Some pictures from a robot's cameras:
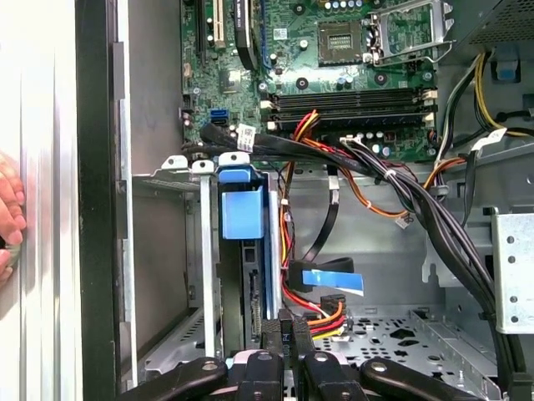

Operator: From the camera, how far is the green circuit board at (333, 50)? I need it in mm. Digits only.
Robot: 318
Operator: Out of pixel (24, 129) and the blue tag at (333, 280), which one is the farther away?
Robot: pixel (24, 129)
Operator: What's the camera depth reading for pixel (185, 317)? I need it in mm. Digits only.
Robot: 312
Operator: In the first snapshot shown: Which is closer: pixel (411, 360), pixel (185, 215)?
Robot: pixel (411, 360)
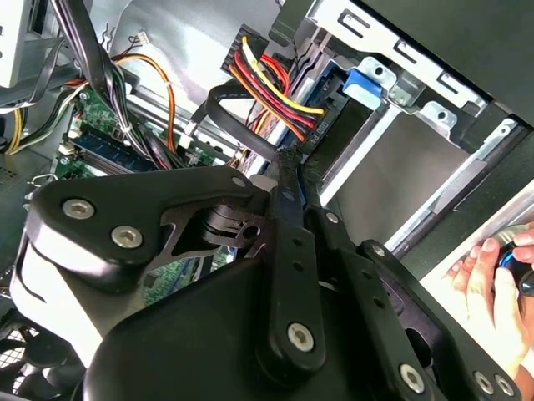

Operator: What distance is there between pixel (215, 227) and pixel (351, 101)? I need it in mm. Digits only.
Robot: 87
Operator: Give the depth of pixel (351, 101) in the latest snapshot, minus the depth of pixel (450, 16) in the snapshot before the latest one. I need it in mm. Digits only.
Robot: -134
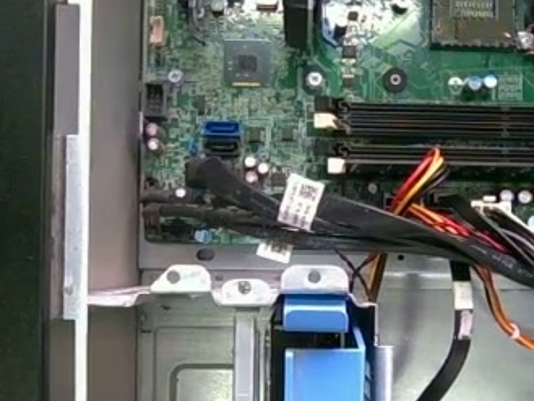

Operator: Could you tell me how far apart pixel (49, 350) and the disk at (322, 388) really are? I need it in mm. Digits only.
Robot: 67
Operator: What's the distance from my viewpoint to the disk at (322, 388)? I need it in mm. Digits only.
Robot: 163
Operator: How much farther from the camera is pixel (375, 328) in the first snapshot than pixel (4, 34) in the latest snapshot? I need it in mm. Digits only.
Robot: 134
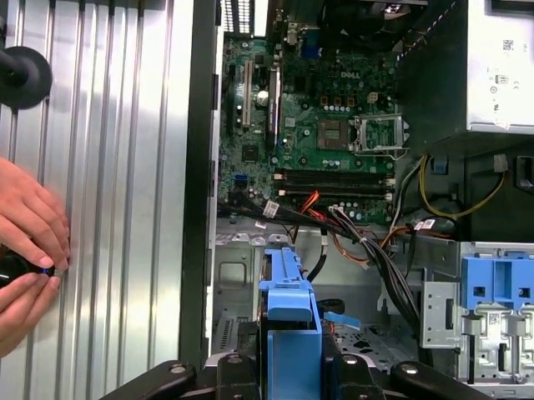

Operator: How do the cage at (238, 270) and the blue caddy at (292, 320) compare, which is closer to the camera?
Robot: blue caddy
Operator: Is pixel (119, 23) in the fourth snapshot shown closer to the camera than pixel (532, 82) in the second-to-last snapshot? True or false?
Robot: false
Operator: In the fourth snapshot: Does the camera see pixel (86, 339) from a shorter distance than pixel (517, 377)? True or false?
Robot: false
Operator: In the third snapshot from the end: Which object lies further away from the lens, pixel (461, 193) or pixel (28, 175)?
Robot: pixel (28, 175)
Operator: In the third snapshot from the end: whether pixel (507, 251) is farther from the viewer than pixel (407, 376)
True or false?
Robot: true
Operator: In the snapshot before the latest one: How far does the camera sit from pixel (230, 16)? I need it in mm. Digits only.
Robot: 318
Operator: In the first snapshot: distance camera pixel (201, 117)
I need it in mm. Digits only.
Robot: 330
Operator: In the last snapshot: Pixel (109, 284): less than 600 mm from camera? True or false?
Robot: true
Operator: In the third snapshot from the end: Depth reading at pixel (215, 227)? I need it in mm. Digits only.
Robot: 111
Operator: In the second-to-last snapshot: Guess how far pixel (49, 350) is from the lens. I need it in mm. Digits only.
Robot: 153
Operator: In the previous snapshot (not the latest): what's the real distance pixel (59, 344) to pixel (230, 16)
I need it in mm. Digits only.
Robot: 207
